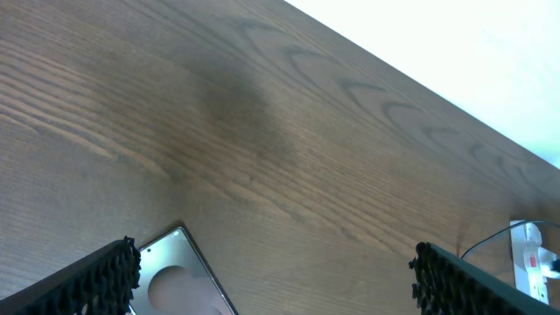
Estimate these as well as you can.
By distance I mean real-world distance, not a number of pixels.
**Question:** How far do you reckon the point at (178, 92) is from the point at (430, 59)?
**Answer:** 45.3 centimetres

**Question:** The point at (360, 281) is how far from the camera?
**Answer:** 39.7 centimetres

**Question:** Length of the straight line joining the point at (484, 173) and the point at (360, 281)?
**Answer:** 40.2 centimetres

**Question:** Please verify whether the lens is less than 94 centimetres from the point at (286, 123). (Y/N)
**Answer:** Y

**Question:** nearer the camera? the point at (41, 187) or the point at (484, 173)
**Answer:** The point at (41, 187)

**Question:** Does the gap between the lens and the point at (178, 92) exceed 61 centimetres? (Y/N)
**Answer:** N

